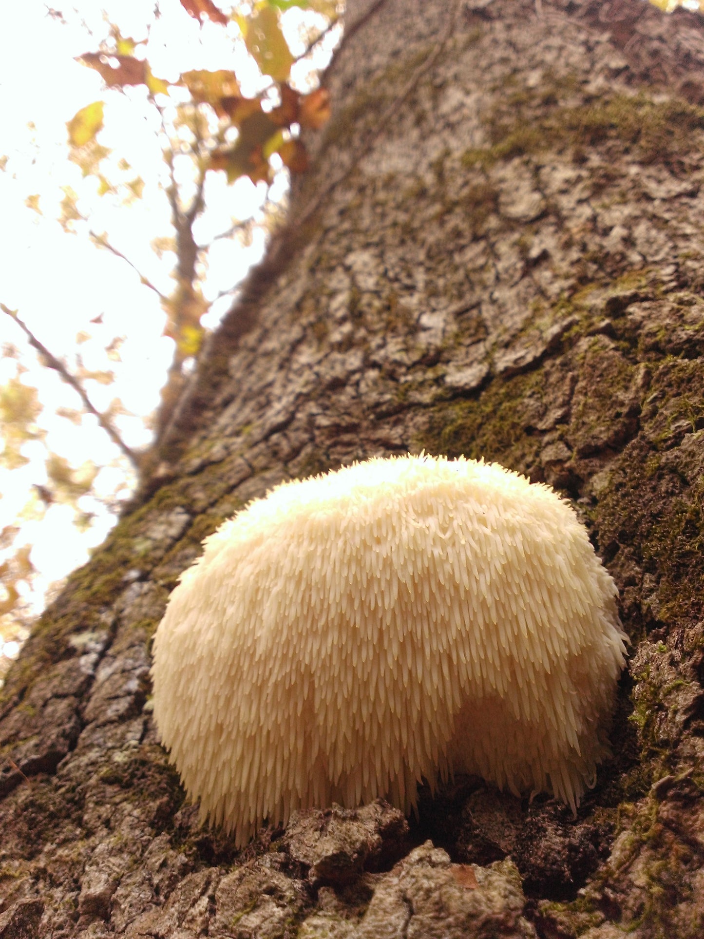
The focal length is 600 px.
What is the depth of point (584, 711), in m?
0.46
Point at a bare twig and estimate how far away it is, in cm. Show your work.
Pixel: (126, 259)
Opposite edges: (89, 229), (166, 298)
Size in the image = √((166 − 89)² + (298 − 229)²) = 103 px
Actual size ≈ 23.8 cm
Distance = focal length × actual size ÷ size in the image = 600 × 23.8 ÷ 103 = 138.6 cm
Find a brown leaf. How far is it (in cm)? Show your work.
Pixel: (117, 71)
Opposite edges: (78, 57), (145, 77)
Size in the image = √((145 − 78)² + (77 − 57)²) = 70 px
Actual size ≈ 12.2 cm
Distance = focal length × actual size ÷ size in the image = 600 × 12.2 ÷ 70 = 104.6 cm
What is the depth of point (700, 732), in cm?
40.6
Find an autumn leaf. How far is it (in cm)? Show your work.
Pixel: (267, 43)
Opposite edges: (255, 11), (283, 81)
Size in the image = √((283 − 255)² + (81 − 11)²) = 75 px
Actual size ≈ 11.7 cm
Distance = focal length × actual size ÷ size in the image = 600 × 11.7 ÷ 75 = 93.6 cm
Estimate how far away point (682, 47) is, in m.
0.85
